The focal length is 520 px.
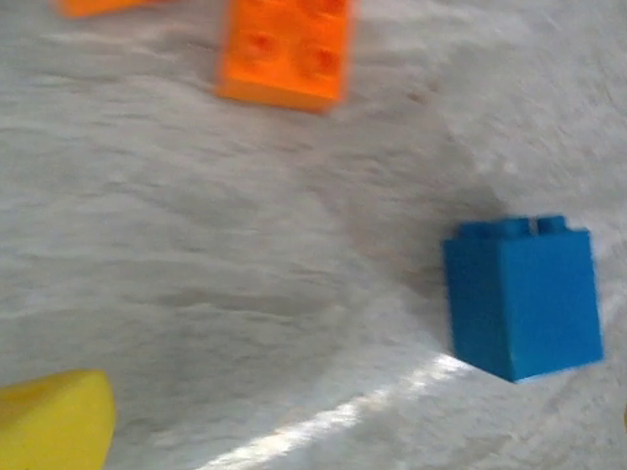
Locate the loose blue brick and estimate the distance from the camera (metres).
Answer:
[523,299], 0.135 metres

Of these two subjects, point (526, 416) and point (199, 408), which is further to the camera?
point (526, 416)

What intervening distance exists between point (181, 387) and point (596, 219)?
0.491 ft

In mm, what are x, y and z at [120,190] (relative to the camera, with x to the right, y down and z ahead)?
(-50, -12, 139)

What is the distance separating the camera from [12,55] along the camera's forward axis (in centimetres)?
13.3

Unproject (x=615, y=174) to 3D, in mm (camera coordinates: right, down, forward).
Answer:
(113, -22, 182)

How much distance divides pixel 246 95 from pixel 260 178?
2.3 cm

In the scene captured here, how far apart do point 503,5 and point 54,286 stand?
16.3 cm

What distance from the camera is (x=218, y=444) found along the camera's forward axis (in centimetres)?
14.6

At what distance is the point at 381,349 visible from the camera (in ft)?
0.519

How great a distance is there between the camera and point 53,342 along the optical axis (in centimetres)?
13.6

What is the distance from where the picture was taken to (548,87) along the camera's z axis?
17.4 centimetres

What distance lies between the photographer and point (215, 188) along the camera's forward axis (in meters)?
0.146

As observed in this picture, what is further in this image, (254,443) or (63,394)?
(254,443)

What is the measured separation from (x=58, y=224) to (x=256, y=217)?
0.050 metres

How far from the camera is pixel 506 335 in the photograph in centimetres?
13.5

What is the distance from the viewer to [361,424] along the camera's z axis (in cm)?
15.7

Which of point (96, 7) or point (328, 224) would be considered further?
point (328, 224)
